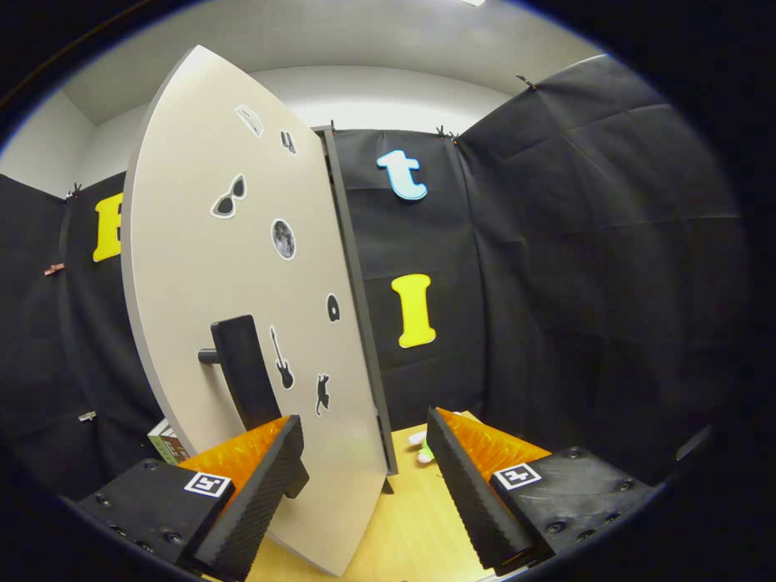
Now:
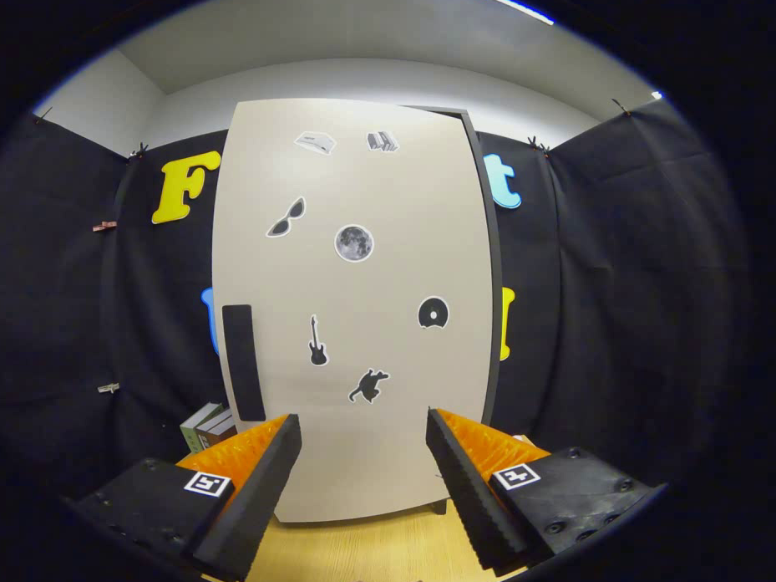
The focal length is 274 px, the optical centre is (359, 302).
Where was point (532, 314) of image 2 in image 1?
[454, 295]
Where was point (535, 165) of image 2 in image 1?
[443, 153]
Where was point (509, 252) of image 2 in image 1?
[417, 239]
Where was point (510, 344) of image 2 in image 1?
[435, 327]
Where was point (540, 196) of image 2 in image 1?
[449, 183]
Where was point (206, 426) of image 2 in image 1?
[167, 433]
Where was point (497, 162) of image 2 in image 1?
[401, 157]
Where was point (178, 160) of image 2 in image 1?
[109, 198]
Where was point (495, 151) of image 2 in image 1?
[400, 147]
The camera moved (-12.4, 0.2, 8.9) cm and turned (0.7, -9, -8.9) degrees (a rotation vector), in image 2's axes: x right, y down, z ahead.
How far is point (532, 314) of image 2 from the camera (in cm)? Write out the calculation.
In image 1: (454, 295)
Lens distortion: too large to triangulate
Depth by eye ≈ 89.0 cm
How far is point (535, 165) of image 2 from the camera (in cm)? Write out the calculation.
In image 1: (443, 153)
Lens distortion: too large to triangulate
Depth by eye ≈ 82.1 cm
